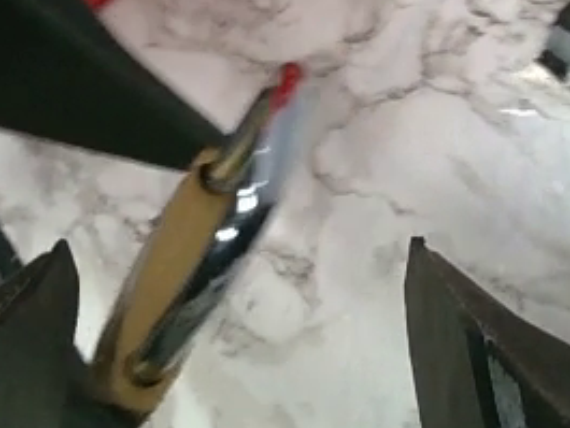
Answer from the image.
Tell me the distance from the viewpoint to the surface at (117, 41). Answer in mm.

About 188 mm.

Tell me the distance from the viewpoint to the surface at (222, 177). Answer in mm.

About 190 mm.

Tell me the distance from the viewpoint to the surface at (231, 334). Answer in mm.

About 362 mm.

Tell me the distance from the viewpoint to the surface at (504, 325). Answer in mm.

About 106 mm.

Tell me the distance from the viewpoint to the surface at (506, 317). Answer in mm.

About 111 mm.

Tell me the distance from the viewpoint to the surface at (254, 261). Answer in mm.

About 361 mm.

